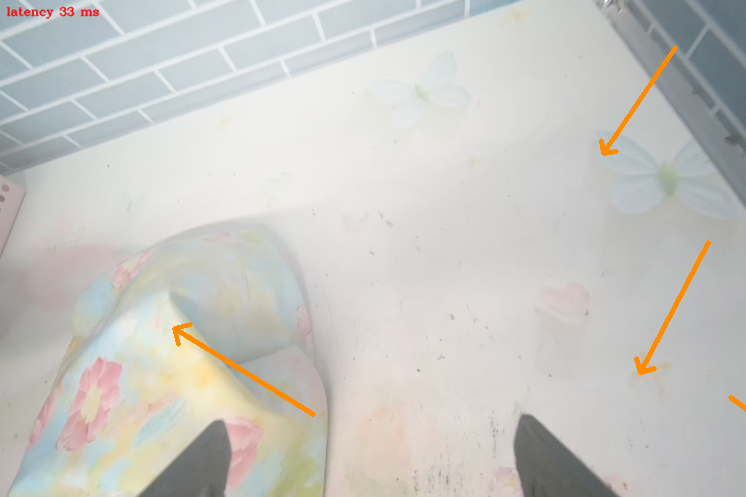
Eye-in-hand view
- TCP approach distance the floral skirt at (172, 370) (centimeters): 8.2
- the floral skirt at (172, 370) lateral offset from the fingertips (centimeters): left 11.1
